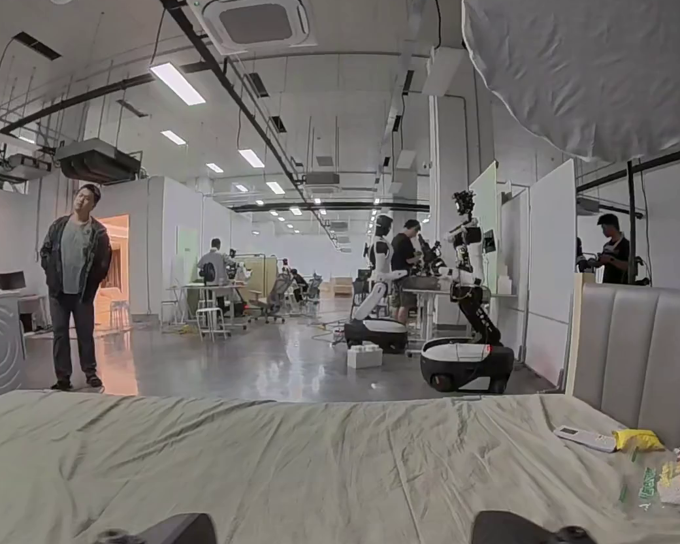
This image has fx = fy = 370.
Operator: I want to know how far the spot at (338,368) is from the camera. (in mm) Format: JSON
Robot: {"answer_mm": 3499}
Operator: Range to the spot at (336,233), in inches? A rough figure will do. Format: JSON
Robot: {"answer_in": 286}
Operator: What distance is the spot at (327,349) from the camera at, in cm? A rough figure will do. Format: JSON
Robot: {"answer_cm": 440}
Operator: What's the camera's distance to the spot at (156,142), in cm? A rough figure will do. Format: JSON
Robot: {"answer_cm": 709}
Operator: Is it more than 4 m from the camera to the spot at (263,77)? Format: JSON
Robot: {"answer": true}
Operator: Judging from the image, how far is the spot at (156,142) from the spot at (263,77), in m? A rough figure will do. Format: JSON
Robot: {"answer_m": 2.57}
